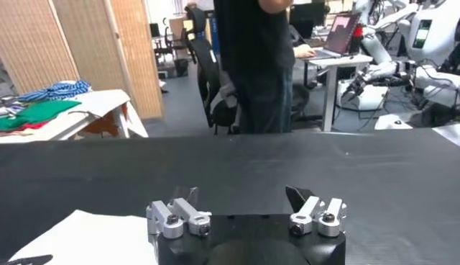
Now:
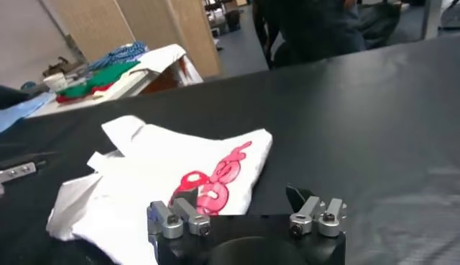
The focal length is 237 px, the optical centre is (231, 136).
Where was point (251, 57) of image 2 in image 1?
[193, 105]
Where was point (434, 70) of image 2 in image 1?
[300, 157]
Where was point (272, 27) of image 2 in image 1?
[213, 87]
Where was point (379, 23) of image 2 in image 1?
[295, 99]
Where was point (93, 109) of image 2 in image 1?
[20, 147]
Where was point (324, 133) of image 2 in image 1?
[225, 196]
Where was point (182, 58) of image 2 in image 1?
[125, 104]
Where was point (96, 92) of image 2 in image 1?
[27, 129]
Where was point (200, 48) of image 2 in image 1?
[144, 89]
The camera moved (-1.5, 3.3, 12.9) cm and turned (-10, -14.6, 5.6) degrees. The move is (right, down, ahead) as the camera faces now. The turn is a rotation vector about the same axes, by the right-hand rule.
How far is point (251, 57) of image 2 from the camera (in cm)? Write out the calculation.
Match in image 1: (193, 105)
Lens distortion: small
Without the rotation = (193, 105) rotated by (10, 14.6, -5.6) degrees = (249, 63)
Parallax in y = 63 − 57 = 6 px, too small to triangulate
Estimated depth ≈ 312.7 cm
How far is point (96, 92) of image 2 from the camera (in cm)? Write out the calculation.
Match in image 1: (27, 129)
Lens distortion: small
Without the rotation = (27, 129) rotated by (10, 14.6, -5.6) degrees = (111, 106)
Parallax in x = 111 − 96 = 15 px
Pixels from centre = 111 − 231 = -120 px
Depth = (focal length × move right − pixels from centre × move ahead) / parallax = (237 × (-1.5) − (-120) × 12.9) / 15 = (-355.5 − (-1548)) / 15 = 1192.5 / 15 = 79.5 cm
